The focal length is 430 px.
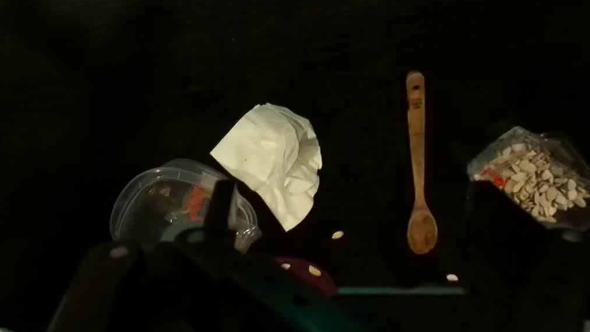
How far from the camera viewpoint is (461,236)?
69.2cm

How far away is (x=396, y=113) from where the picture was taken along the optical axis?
568 millimetres

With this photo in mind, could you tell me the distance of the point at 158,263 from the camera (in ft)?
0.366

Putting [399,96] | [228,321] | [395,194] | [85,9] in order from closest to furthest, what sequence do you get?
[228,321] → [85,9] → [399,96] → [395,194]

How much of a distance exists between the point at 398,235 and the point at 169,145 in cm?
37.5

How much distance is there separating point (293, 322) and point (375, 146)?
1.723 feet

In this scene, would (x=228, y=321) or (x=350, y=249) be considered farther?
(x=350, y=249)

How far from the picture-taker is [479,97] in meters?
0.569

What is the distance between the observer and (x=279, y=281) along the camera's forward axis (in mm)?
92

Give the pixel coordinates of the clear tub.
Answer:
[149, 203]

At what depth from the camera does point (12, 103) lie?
0.505 m

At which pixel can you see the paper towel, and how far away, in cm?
[271, 161], 57.5 cm

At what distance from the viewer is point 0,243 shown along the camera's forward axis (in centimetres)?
61.1

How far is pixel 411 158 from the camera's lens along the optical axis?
60.6 centimetres

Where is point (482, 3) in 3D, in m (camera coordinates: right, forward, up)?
(0.217, 0.506, 0.189)

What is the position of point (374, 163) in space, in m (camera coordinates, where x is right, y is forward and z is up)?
(0.110, 0.605, 0.004)

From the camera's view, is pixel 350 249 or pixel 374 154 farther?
pixel 350 249

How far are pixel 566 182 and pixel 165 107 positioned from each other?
1.804ft

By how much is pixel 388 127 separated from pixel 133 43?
1.111ft
